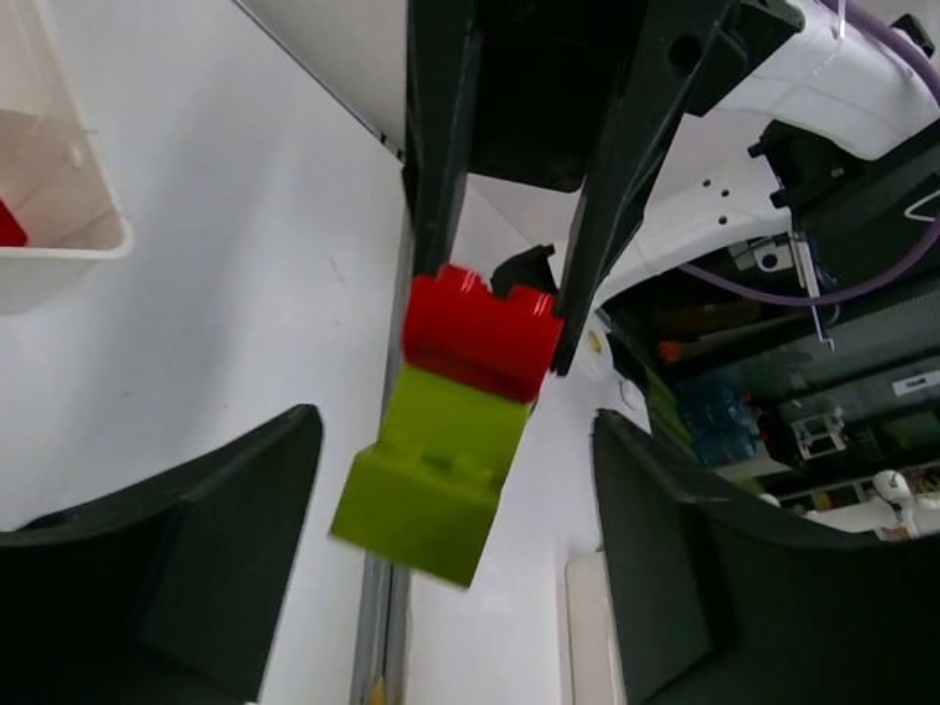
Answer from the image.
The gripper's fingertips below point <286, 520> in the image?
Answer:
No.
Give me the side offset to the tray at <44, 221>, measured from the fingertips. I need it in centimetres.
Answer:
My estimate is 21.9 centimetres left.
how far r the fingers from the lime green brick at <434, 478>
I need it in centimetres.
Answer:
Roughly 3.1 centimetres.
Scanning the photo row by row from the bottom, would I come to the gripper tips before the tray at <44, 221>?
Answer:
Yes.
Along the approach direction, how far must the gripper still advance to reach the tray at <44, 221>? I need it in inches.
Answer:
6.4 inches.
